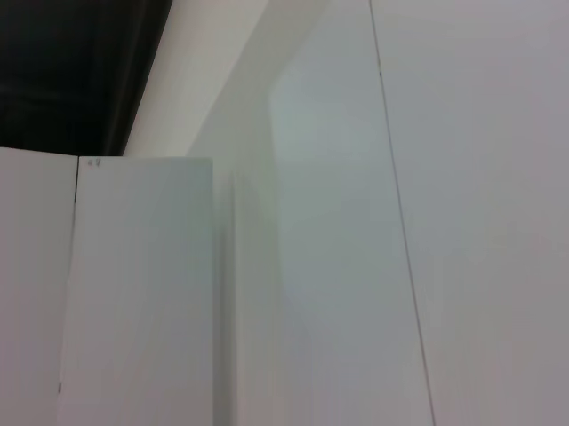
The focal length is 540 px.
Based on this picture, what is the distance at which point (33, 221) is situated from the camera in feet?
4.460

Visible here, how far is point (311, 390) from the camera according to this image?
34.46 inches

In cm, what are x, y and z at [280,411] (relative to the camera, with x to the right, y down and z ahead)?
(-1.8, 35.5, 97.6)

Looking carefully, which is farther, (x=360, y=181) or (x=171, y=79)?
(x=171, y=79)

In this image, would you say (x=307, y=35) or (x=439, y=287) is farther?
(x=307, y=35)

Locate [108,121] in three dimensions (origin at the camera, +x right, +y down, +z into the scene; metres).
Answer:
(-1.111, -0.574, 3.311)

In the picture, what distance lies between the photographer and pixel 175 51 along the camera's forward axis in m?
2.188

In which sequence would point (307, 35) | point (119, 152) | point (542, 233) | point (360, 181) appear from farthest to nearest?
1. point (119, 152)
2. point (307, 35)
3. point (360, 181)
4. point (542, 233)

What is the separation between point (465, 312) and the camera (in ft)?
1.934

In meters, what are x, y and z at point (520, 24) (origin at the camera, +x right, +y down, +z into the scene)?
(0.236, -0.196, 0.558)

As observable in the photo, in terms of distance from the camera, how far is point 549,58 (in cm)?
52.2

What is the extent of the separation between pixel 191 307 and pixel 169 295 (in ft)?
0.209

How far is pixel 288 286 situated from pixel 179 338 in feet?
1.451

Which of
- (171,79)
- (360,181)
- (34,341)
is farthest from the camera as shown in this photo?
(171,79)

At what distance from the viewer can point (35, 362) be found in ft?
4.136

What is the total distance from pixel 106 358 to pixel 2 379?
0.754 feet

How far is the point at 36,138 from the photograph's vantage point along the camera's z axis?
3.651 m

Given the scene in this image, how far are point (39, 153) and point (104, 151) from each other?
84.33 inches

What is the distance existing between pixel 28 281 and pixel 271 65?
30.68 inches

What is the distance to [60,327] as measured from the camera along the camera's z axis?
1.291m

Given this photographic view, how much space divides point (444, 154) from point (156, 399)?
94.2 centimetres

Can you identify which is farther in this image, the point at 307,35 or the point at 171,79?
the point at 171,79

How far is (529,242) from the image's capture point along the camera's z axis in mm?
525
